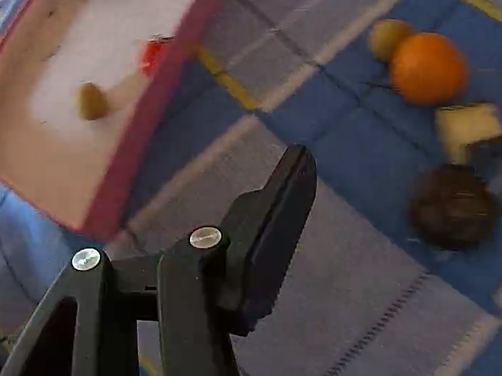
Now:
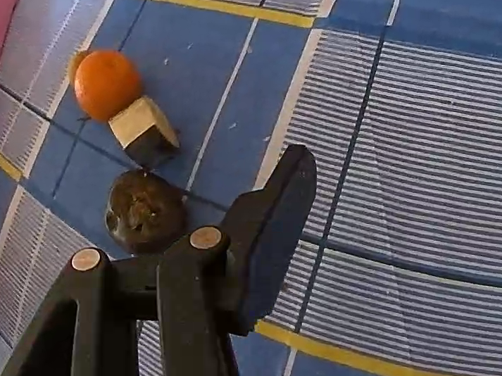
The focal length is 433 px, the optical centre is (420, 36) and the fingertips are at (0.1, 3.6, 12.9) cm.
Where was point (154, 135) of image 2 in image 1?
[495, 143]
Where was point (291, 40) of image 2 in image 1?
out of view
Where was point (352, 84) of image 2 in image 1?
out of view
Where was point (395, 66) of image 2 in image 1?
out of view
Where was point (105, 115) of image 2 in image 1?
[430, 100]
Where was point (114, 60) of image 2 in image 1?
[454, 51]
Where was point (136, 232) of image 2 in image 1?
[457, 226]
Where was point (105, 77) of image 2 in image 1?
[447, 66]
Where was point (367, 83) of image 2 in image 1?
out of view
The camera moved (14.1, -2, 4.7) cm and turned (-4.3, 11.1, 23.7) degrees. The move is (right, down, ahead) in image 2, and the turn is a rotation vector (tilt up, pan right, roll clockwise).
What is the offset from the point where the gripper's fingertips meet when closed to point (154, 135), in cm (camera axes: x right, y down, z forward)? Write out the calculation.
Match in image 1: (495, 143)
Lens distortion: too large to triangulate
Depth by eye ≈ 17.6 cm
Right of the camera ≈ -12.8 cm
Down from the camera ≈ 4.7 cm
Offset = (right, down, depth) - fingertips = (-12.8, 4.7, 17.6) - (0.1, 3.6, 12.9) = (-12.9, 1.1, 4.7) cm
Between the fingers? no
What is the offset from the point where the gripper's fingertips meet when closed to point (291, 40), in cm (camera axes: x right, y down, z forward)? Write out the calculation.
Match in image 1: out of view, so can't triangulate
Depth by eye ≈ 22.9 cm
Right of the camera ≈ -7.1 cm
Down from the camera ≈ 0.2 cm
Offset = (right, down, depth) - fingertips = (-7.1, 0.2, 22.9) - (0.1, 3.6, 12.9) = (-7.2, -3.4, 10.0) cm
Between the fingers? no
